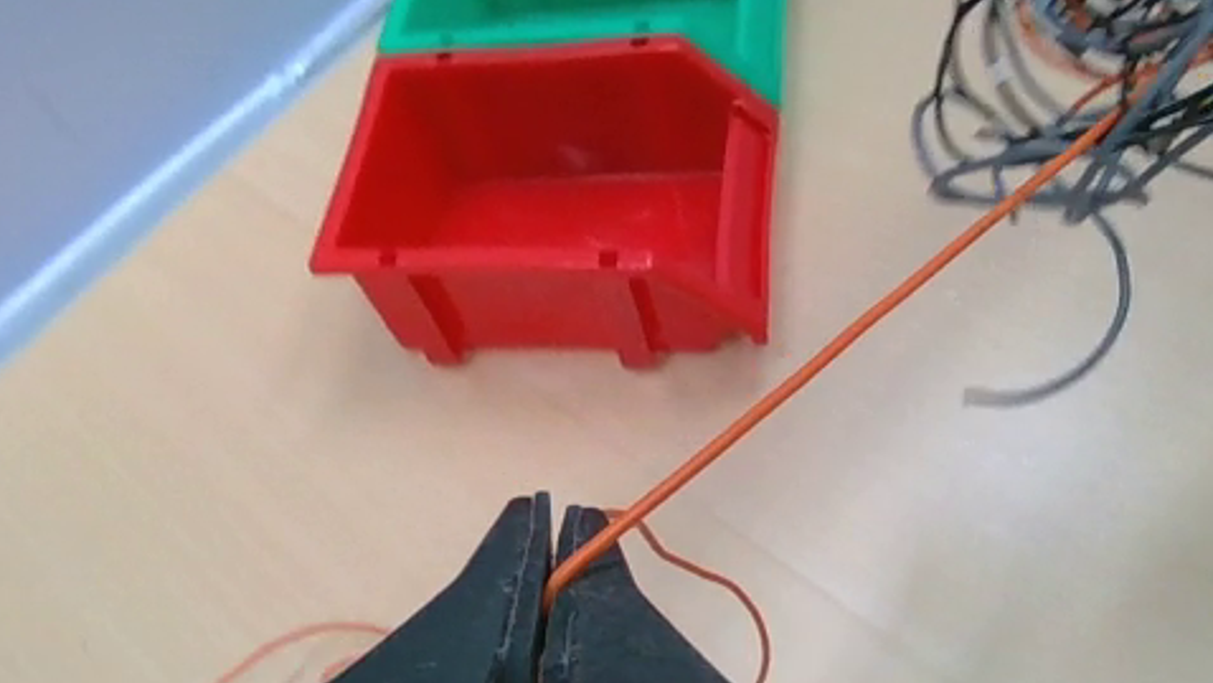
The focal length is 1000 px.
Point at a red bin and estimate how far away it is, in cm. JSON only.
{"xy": [541, 196], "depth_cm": 49.4}
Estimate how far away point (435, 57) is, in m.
0.45
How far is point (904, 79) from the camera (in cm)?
48.2
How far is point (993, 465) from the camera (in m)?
0.38
